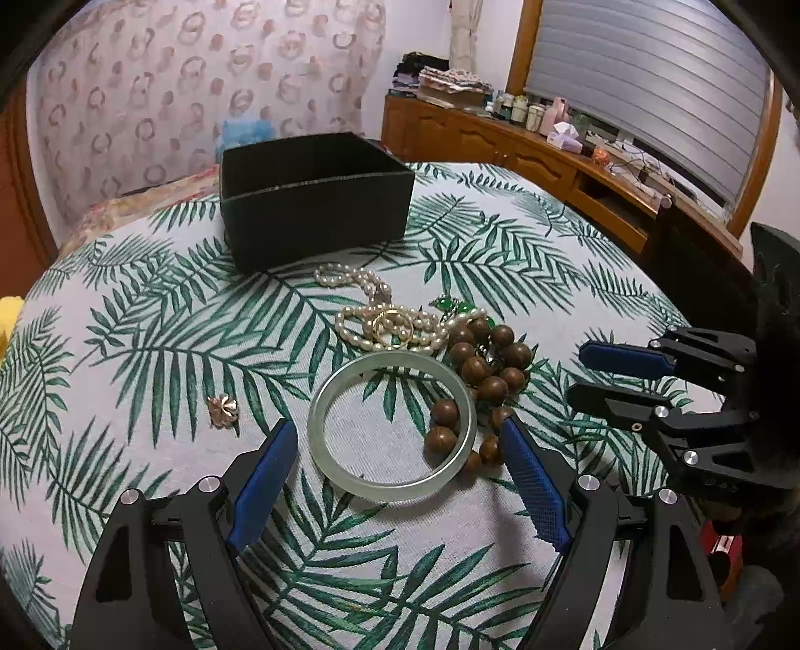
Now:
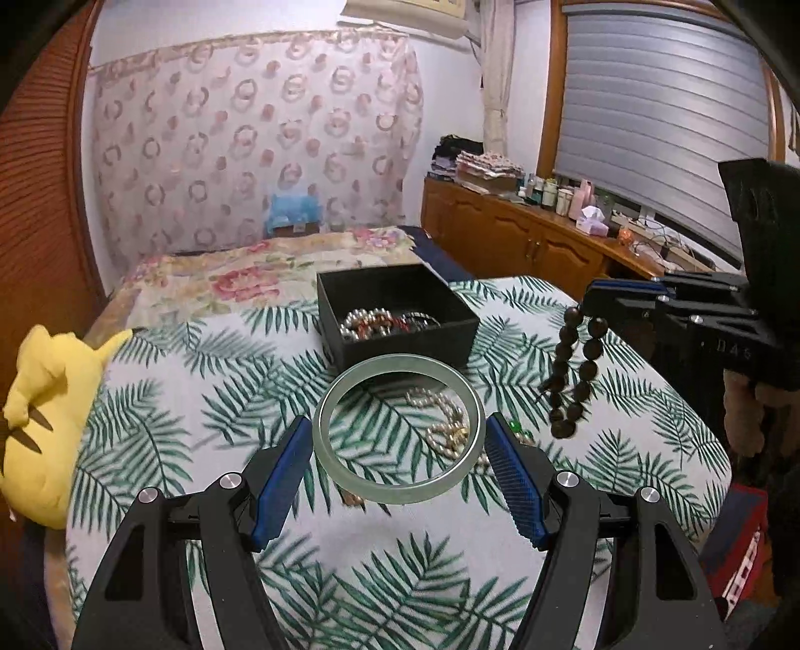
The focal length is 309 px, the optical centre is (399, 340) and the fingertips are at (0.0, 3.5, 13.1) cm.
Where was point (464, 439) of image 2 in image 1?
[392, 327]
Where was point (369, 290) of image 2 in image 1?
[284, 165]
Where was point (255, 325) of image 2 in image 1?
[159, 225]
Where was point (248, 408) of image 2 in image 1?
[129, 312]
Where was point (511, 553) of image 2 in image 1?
[465, 505]
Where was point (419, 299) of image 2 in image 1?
[348, 173]
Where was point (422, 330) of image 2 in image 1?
[336, 182]
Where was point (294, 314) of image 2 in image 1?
[203, 206]
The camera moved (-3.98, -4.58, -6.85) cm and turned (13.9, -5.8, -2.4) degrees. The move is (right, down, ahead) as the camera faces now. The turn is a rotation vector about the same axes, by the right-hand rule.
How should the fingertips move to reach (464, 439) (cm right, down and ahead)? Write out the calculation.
In image 1: (392, 327)
Lens distortion: too large to triangulate
Estimated depth ≈ 23.6 cm
Right of the camera ≈ 5.3 cm
Down from the camera ≈ 8.0 cm
From the fingertips = (right, down, depth) − fingertips = (5.3, 8.0, 23.6) − (0.0, 3.5, 13.1) = (5.3, 4.5, 10.5) cm
Is that point where the fingertips would close? no
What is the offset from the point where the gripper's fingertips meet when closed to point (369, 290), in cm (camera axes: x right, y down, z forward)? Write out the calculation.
In image 1: (284, 165)
Lens distortion: too large to triangulate
Estimated depth ≈ 35.2 cm
Right of the camera = (x − centre x) × depth / focal length = (369 − 399) × 35.2 / 309 = -3.4 cm
Down from the camera = (y − centre y) × depth / focal length = (290 − 340) × 35.2 / 309 = -5.7 cm
From the fingertips = (right, down, depth) − fingertips = (-3.4, -5.7, 35.2) − (0.0, 3.5, 13.1) = (-3.4, -9.2, 22.1) cm
Is that point where the fingertips would close? no
